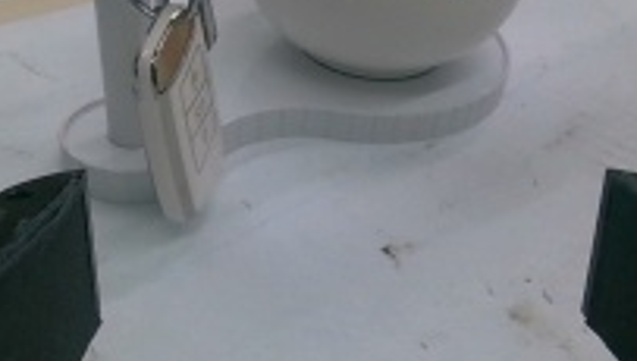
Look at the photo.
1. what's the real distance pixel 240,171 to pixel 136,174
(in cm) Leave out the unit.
4.5
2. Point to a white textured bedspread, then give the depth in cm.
no white textured bedspread in view
